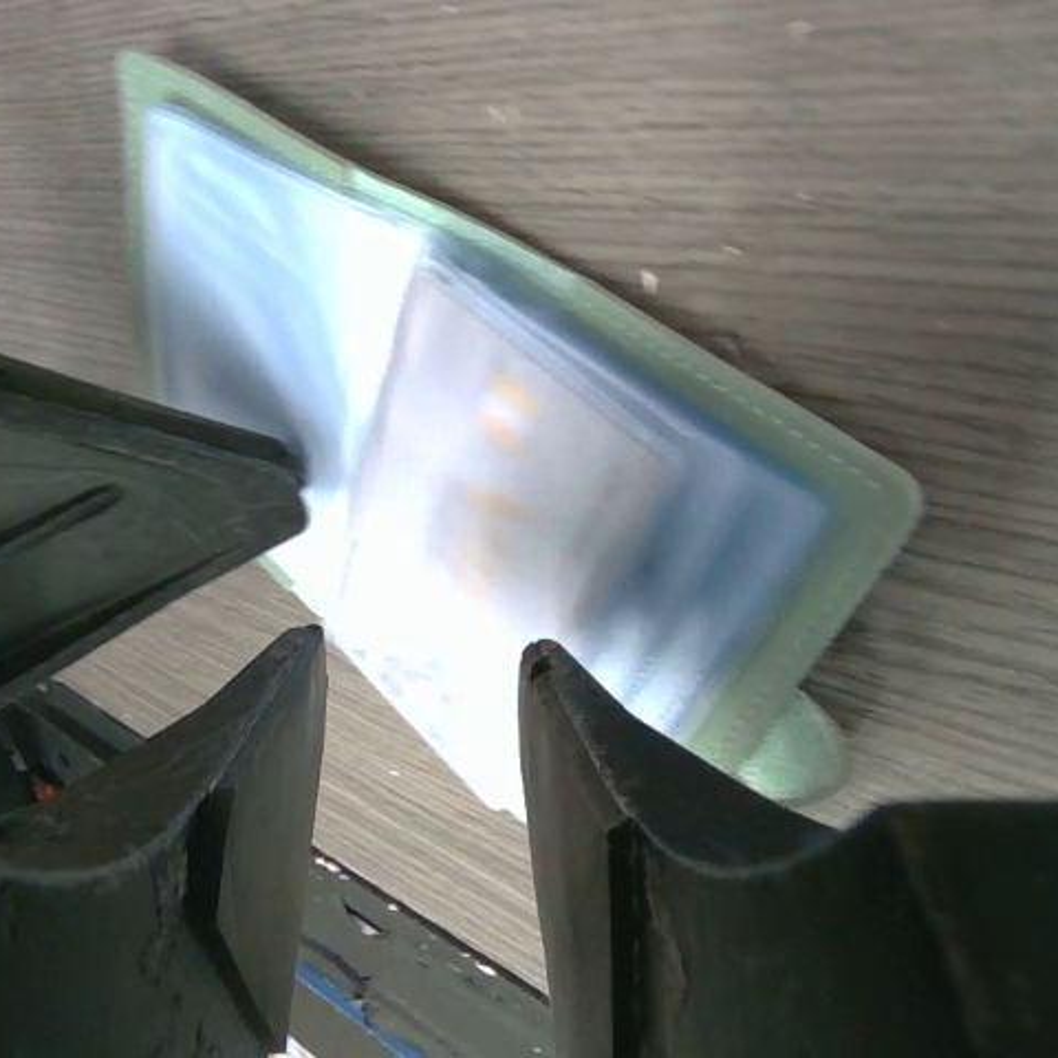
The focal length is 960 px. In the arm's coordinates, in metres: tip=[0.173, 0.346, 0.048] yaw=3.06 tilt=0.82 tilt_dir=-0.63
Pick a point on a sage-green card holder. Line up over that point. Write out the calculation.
Sage-green card holder: at (576, 490)
Spot straight below the gripper: (509, 600)
Gap right in the picture ≈ 0.011 m
Gap up in the picture ≈ 0.024 m
Picture right, in the arm's axes = (cos(yaw), sin(yaw)) = (cos(3.06), sin(3.06)) = (-0.997, 0.082)
Picture up, in the arm's axes = (-sin(yaw), cos(yaw)) = (-0.082, -0.997)
Move = gap right · picture right + gap up · picture up = 0.011 · (-0.997, 0.082) + 0.024 · (-0.082, -0.997) = (-0.013, -0.023) m
Target = tip + move = (0.173, 0.346) + (-0.013, -0.023) = (0.160, 0.323) m
Distance to move = √((-0.013)² + (-0.023)²) = 0.026 m
Lined up before moving (within 0.02 m)? 0.026 ≥ 0.02, so no
